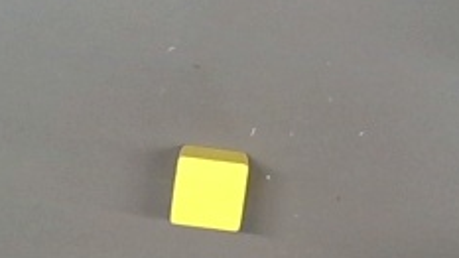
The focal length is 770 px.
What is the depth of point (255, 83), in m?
0.570
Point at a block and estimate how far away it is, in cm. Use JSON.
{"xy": [209, 184], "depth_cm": 53.5}
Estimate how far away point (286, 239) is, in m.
0.589
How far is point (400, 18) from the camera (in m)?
0.560
